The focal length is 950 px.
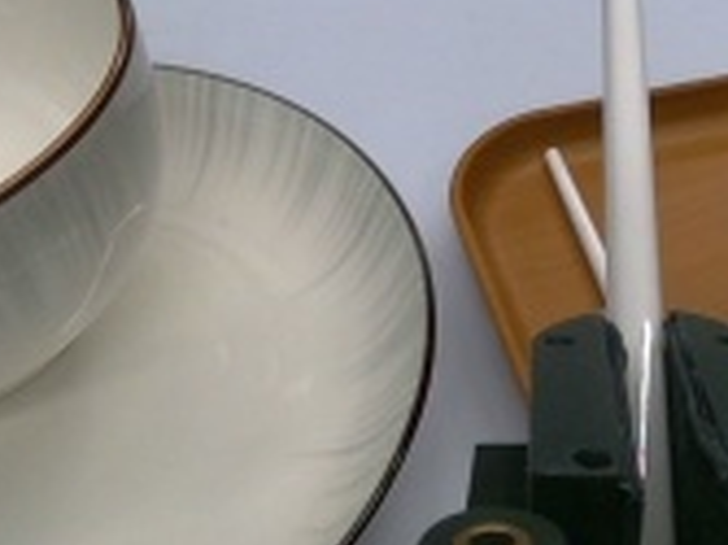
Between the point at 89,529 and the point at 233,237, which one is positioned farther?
the point at 233,237

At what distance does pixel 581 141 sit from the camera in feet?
0.837

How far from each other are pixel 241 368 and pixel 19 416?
0.148 feet

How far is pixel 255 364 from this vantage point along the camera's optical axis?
0.695ft

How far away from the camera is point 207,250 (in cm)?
23.5

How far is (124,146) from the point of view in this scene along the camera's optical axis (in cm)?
17.5

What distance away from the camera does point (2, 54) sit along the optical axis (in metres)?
0.222

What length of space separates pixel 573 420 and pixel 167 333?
0.500 ft

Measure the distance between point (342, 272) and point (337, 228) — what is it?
0.011 metres

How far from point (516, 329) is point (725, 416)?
13.4 centimetres

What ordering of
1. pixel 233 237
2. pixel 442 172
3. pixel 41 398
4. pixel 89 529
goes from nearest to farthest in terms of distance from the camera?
pixel 89 529
pixel 41 398
pixel 233 237
pixel 442 172

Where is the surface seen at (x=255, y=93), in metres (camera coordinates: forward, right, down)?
(0.240, -0.025, -0.042)

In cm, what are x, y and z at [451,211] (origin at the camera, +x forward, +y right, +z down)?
(24.7, 2.3, -1.6)

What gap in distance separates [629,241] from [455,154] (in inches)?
5.36

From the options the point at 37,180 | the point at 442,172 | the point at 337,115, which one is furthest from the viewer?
the point at 337,115

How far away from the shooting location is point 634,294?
4.81 inches

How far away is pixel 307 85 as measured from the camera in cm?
29.2

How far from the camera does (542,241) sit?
23.3cm

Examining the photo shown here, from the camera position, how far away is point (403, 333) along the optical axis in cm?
19.0

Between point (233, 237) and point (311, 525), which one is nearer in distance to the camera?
point (311, 525)

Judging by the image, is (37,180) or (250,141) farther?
(250,141)

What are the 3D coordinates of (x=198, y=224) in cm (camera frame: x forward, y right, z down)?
(24.0, -3.8, -1.1)

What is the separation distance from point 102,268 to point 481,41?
16.2 cm
